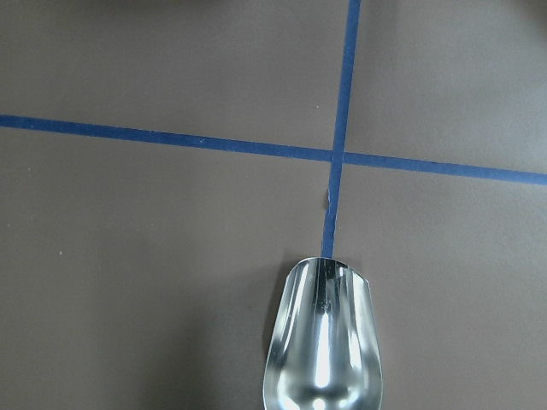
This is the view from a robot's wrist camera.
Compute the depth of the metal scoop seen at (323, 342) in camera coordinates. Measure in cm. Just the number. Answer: 33
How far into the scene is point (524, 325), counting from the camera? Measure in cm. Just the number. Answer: 37
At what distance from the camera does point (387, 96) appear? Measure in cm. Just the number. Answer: 35
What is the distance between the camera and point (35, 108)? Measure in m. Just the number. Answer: 0.33
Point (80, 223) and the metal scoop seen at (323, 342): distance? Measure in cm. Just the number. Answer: 23
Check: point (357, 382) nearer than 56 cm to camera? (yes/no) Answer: yes
